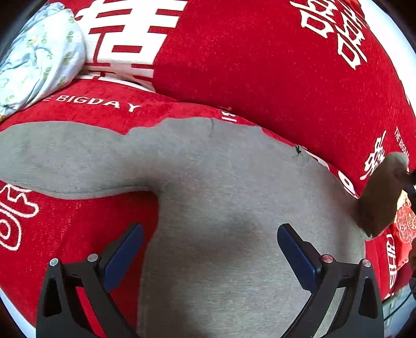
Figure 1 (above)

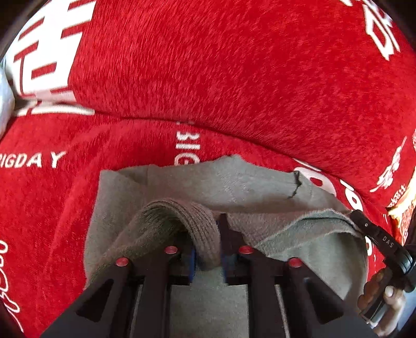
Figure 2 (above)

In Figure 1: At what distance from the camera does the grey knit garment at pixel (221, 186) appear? The depth of the grey knit garment at pixel (221, 186) is 17.9cm.
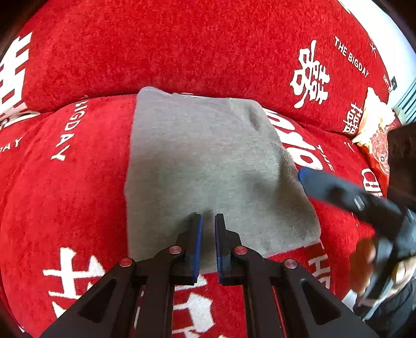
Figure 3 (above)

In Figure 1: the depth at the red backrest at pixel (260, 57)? The z-distance from the camera to the red backrest at pixel (260, 57) is 24.3cm.
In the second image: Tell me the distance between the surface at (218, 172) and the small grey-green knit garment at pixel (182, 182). The straight-line distance between the surface at (218, 172) and the small grey-green knit garment at pixel (182, 182) is 4.6cm.
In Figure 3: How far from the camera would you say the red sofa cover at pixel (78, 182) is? Relative to the camera, the red sofa cover at pixel (78, 182) sits at a depth of 15.1cm.
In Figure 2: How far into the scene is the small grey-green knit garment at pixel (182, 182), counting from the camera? Seen from the camera, the small grey-green knit garment at pixel (182, 182) lies at a depth of 16.5cm.
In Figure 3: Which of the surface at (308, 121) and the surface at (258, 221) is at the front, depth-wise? Between the surface at (308, 121) and the surface at (258, 221), the one closer to the camera is the surface at (258, 221).
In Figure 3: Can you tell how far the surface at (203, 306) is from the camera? The surface at (203, 306) lies at roughly 11.9cm from the camera.
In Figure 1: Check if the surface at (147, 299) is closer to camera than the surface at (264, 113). Yes.
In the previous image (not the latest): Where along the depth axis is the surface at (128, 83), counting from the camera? The surface at (128, 83) is at a depth of 15.4cm.
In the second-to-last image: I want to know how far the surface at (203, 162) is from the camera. Relative to the camera, the surface at (203, 162) sits at a depth of 21.0cm.
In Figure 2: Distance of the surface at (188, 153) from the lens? The picture puts the surface at (188, 153) at a depth of 20.9cm.
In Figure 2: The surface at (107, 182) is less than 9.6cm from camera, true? No.
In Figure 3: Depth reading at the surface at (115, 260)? The distance from the camera to the surface at (115, 260) is 11.8cm.
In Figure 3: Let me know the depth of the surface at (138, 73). The picture puts the surface at (138, 73) at a depth of 23.6cm.
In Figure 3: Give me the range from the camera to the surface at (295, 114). From where the picture was taken, the surface at (295, 114) is about 39.1cm away.
